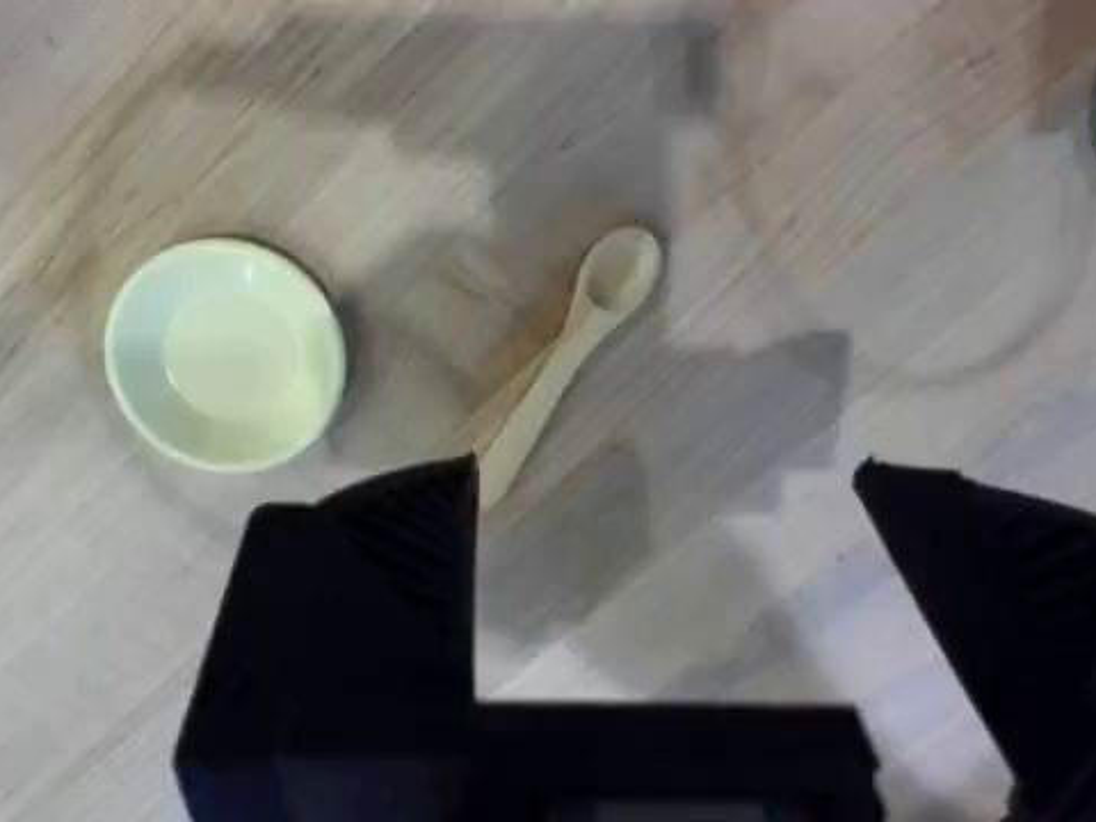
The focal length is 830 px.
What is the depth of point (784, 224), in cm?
28.5
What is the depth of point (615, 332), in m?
0.293
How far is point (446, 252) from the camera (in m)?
0.283
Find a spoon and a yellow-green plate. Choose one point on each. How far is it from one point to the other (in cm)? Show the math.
Spoon: at (617, 275), depth ≈ 28.4 cm
Yellow-green plate: at (222, 339), depth ≈ 28.5 cm
Gap across the image ≈ 13.7 cm
Depth gap = 28.5 − 28.4 = 0.1 cm
Total distance = √(gap across the image² + depth gap²) = √(13.7² + 0.1²) = 13.7 cm
